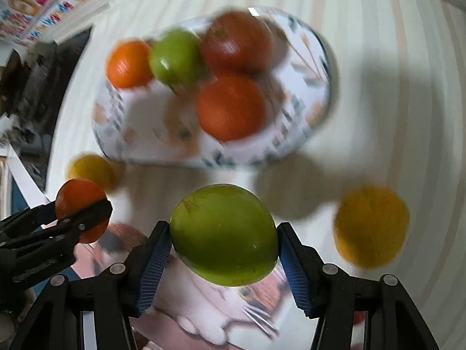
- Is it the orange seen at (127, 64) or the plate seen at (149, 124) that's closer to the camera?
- The orange
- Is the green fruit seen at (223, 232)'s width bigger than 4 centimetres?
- Yes
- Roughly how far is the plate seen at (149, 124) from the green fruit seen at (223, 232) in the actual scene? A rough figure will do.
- 18 centimetres
